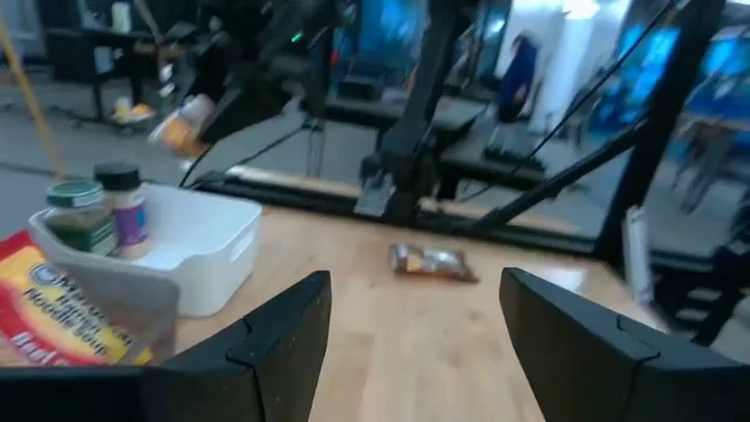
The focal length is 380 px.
**how much further forward from the gripper tips to the packet at <413, 259>
Report lengths in m. Just the number.**
0.370

